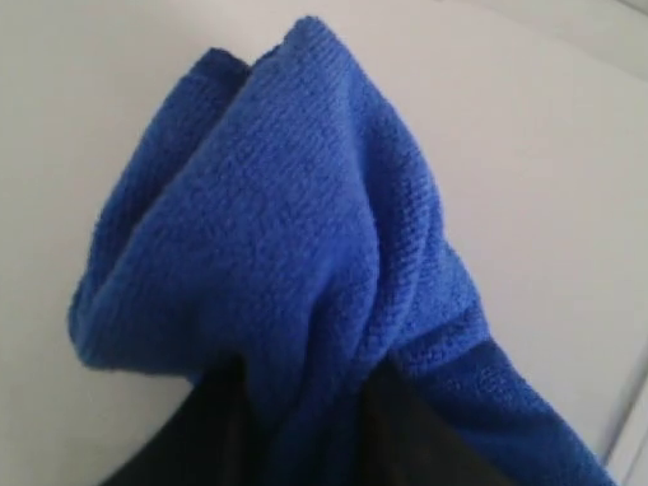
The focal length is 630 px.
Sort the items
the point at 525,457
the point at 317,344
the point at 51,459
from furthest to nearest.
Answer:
the point at 51,459 > the point at 525,457 > the point at 317,344

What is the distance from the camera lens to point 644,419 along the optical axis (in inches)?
5.55

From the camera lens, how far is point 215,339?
9.4cm

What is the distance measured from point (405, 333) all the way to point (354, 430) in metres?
0.02

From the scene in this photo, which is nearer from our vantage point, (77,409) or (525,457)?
(525,457)

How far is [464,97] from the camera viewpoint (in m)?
0.15

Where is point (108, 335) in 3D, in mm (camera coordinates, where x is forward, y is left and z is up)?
(94, 32, -14)

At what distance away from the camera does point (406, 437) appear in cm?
7.9

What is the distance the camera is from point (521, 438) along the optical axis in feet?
0.38

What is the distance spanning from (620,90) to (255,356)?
112mm

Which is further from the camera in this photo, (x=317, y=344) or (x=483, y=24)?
(x=483, y=24)

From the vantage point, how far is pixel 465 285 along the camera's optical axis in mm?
116

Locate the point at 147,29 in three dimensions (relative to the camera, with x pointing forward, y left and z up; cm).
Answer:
(14.9, 4.3, 5.2)

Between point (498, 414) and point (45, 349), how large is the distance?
0.10 meters

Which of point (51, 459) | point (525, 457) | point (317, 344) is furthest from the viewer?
point (51, 459)

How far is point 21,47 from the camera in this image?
148 mm

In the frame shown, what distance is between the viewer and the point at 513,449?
0.12m

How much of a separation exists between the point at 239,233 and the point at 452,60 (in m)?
0.09

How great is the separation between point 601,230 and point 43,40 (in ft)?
0.46

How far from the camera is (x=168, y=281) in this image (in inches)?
3.58

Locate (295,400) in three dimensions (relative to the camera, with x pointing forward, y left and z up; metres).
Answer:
(0.094, 0.004, -0.023)

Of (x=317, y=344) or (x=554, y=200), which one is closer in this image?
(x=317, y=344)
